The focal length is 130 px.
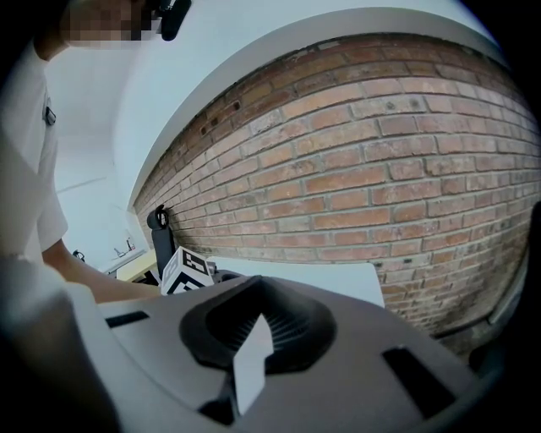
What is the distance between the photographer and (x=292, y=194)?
0.397 metres

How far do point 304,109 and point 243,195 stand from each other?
352 millimetres

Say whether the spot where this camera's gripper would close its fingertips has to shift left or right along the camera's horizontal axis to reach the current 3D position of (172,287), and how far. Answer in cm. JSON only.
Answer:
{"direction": "left", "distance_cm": 14.2}

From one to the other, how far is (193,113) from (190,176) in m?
0.307

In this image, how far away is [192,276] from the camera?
6.54 inches

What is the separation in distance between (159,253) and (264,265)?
856 millimetres

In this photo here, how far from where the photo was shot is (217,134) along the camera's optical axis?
0.441 m

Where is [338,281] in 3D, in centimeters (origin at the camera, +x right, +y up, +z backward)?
(21.0, -19.4, -32.6)

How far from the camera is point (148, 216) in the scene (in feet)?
2.654

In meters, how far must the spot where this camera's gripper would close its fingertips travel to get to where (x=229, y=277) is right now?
0.212

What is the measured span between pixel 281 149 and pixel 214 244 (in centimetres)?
59.1

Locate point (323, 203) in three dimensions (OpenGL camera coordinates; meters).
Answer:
(0.166, 0.037, -0.362)

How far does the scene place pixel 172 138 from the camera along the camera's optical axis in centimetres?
49.0

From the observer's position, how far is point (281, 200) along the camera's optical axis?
0.419 m

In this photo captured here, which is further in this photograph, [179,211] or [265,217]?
[179,211]

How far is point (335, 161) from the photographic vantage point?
0.310 meters

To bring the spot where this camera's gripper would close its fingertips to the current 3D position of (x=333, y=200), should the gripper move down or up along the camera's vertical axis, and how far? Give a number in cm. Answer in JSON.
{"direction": "up", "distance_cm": 9.8}

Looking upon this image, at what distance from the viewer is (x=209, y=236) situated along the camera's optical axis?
674 millimetres

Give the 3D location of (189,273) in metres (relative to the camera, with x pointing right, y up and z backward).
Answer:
(-0.117, -0.087, -0.166)

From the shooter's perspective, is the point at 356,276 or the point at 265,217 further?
the point at 265,217

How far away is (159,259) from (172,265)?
94.7 cm

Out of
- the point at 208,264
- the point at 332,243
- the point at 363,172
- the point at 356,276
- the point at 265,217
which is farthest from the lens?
the point at 265,217

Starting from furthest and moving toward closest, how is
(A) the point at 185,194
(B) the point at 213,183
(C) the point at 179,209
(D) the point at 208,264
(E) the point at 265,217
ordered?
(C) the point at 179,209
(A) the point at 185,194
(B) the point at 213,183
(E) the point at 265,217
(D) the point at 208,264

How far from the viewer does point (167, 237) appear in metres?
0.689

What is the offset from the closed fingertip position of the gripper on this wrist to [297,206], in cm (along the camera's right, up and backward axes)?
(10.4, 8.2, -29.5)

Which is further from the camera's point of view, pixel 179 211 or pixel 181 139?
pixel 179 211

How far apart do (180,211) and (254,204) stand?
0.597 metres
